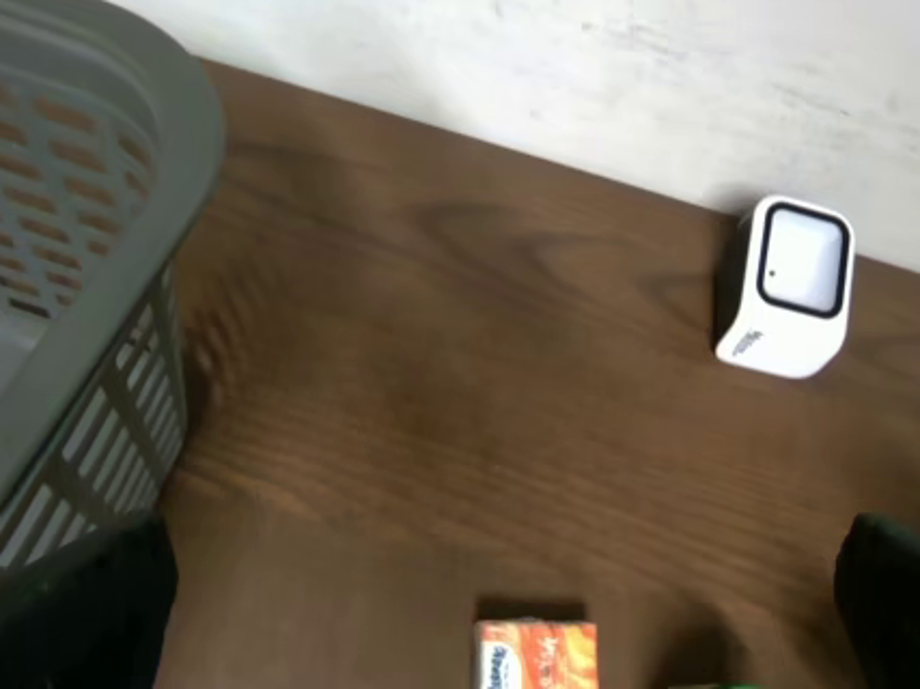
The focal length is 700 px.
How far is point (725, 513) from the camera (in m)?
0.507
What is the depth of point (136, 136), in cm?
26.9
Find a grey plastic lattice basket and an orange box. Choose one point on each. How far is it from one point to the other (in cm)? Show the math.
Grey plastic lattice basket: at (14, 119), depth ≈ 29.0 cm
Orange box: at (535, 655), depth ≈ 40.4 cm
Difference across the image ≈ 36.0 cm
Depth difference = 40.4 − 29.0 = 11.4 cm
Straight-line distance = √(difference across the image² + depth difference²) = √(36.0² + 11.4²) = 37.8 cm
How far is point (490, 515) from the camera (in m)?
0.470
